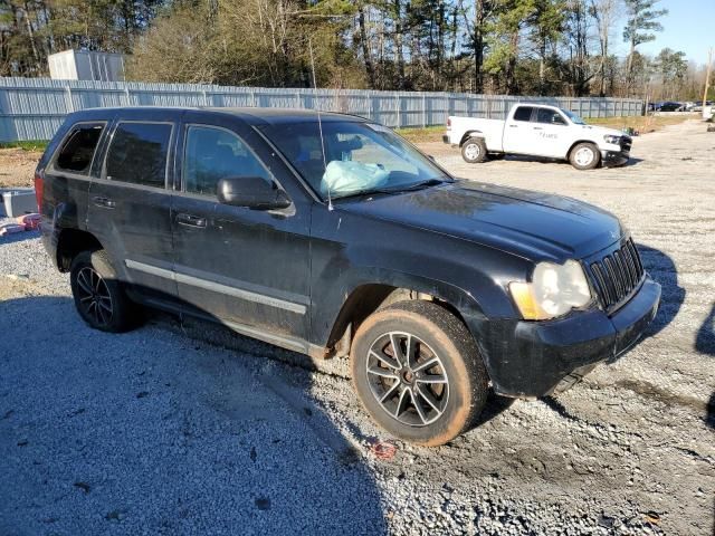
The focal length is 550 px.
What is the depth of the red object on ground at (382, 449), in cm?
303.5
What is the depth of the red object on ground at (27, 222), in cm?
828.9
